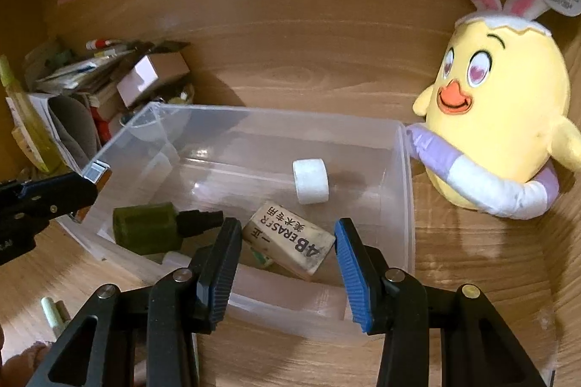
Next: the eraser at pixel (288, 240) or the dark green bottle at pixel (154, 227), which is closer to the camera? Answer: eraser
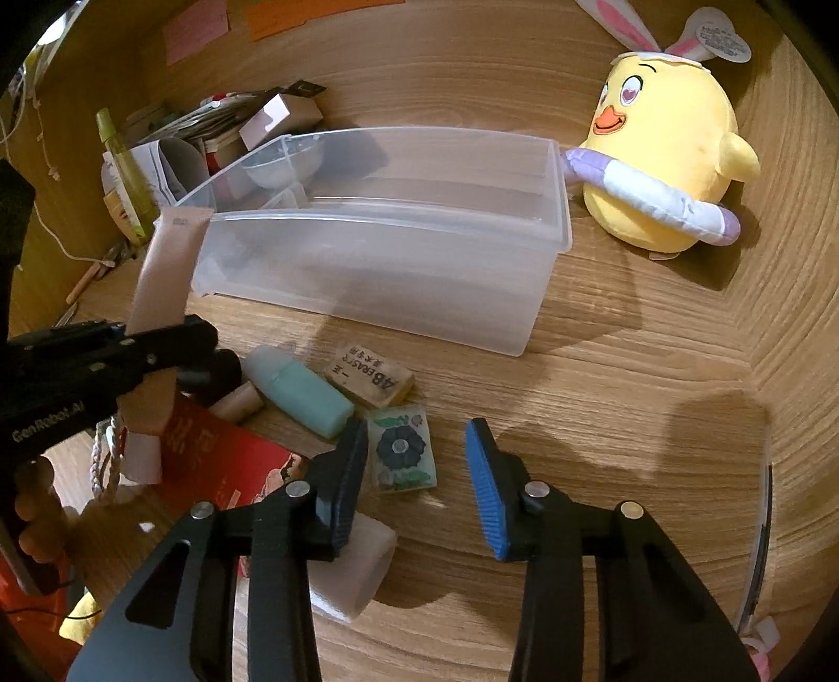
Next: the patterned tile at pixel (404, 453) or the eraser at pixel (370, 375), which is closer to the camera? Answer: patterned tile
